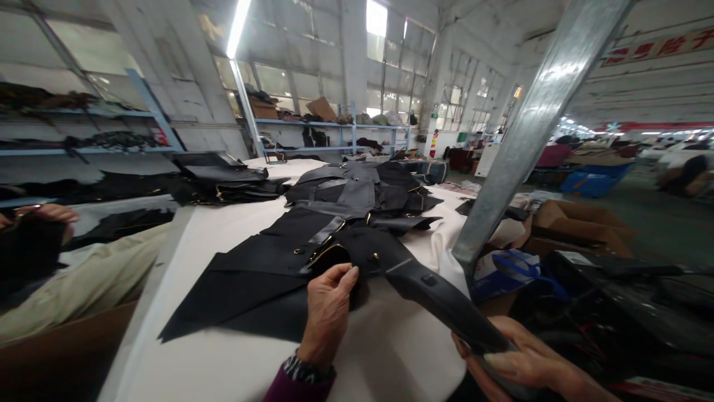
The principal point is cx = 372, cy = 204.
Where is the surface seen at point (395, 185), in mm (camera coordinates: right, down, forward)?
(106, -118, 802)

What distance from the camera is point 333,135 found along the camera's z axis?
3.970m

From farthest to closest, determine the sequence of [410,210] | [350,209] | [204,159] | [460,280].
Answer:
[204,159] → [410,210] → [350,209] → [460,280]

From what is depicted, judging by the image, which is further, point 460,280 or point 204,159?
point 204,159

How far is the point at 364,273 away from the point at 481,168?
357 millimetres

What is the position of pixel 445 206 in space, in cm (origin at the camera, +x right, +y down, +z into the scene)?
(32.5, 1.2, 77.7)

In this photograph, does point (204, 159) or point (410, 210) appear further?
point (204, 159)

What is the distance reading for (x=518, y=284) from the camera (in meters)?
0.682

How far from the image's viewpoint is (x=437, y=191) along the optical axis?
100.0cm

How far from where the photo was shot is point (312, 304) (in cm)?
21.5

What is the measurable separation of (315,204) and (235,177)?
0.584m

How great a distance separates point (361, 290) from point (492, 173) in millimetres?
410

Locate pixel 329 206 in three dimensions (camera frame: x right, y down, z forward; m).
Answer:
(-0.166, 0.009, 0.669)

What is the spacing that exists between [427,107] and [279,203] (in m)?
6.384

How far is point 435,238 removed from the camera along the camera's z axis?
49.9 cm

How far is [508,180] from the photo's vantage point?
310 mm

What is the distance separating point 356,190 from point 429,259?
0.443 meters

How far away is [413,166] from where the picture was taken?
2155mm

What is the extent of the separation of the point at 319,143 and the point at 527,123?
4.299 metres

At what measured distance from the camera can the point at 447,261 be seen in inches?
16.84

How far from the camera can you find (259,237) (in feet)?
1.759

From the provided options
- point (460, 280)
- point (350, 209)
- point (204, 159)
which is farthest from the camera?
point (204, 159)
